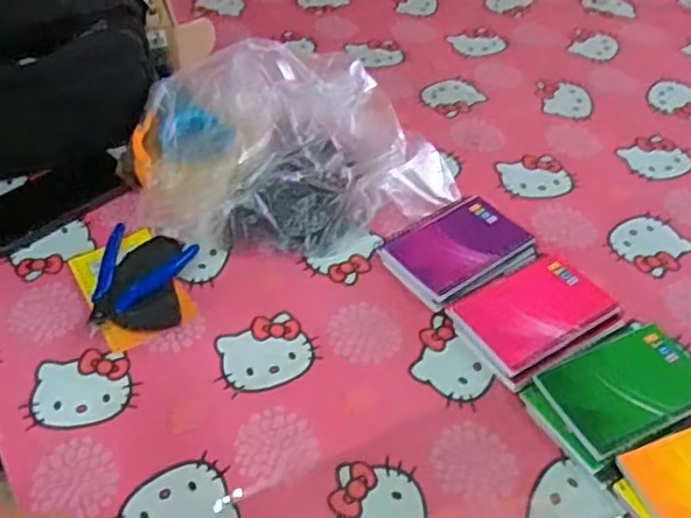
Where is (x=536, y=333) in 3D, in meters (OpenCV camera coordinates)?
(0.167, 0.065, 0.575)

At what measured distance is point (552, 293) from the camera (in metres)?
0.604

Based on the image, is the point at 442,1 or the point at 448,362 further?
the point at 442,1

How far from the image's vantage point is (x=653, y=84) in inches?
34.37

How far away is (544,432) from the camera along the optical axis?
1.714 ft

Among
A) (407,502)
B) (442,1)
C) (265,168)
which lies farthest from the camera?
(442,1)

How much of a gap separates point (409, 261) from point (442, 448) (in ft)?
0.624

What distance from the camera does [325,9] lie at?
1028 millimetres

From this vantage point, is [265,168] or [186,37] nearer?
[265,168]

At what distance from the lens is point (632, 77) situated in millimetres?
886

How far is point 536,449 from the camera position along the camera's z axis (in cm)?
51.4

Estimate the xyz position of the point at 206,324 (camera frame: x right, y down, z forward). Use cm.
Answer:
(-12.6, 6.0, 59.5)

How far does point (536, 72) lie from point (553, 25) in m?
0.137

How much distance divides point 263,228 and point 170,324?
0.126 m

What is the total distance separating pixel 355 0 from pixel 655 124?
523mm

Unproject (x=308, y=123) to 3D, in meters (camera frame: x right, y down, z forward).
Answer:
(-0.040, -0.149, 0.723)

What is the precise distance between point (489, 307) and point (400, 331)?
84 mm

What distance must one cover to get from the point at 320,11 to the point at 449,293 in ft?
2.001

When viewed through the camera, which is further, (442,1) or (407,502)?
(442,1)

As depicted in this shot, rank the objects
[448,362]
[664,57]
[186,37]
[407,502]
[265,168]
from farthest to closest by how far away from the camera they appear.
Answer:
1. [664,57]
2. [186,37]
3. [265,168]
4. [448,362]
5. [407,502]

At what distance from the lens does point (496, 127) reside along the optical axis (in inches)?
32.00

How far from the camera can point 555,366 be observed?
21.76 inches

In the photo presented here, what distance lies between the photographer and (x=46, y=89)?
0.695 meters
